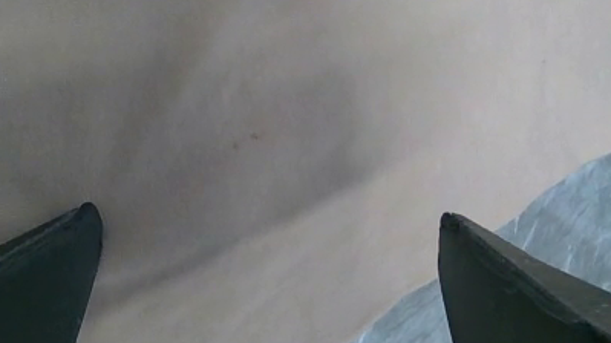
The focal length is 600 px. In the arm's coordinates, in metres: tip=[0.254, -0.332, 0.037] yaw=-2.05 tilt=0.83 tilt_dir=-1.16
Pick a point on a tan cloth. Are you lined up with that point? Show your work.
Tan cloth: at (284, 22)
Spot straight below the gripper: (214, 193)
Offset right in the image: about 0.022 m
Offset up in the image: about 0.047 m
Image right, in the arm's axes = (cos(yaw), sin(yaw)) = (cos(-2.05), sin(-2.05)) = (-0.461, -0.887)
Image up, in the arm's axes = (-sin(yaw), cos(yaw)) = (0.887, -0.461)
Move = offset right * image right + offset up * image up = 0.022 * (-0.461, -0.887) + 0.047 * (0.887, -0.461) = (0.032, -0.041) m
Target = tip + move = (0.254, -0.332) + (0.032, -0.041) = (0.286, -0.373) m
Length of the move = sqrt(0.032^2 + (-0.041)^2) = 0.052 m
Lined up (within 0.02 m)? 0.052 >= 0.02, so no
